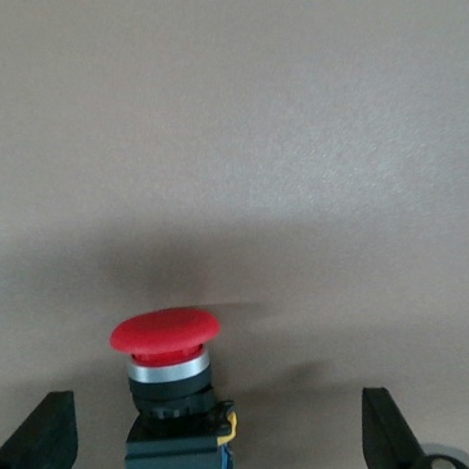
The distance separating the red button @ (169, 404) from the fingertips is 2.2 centimeters.
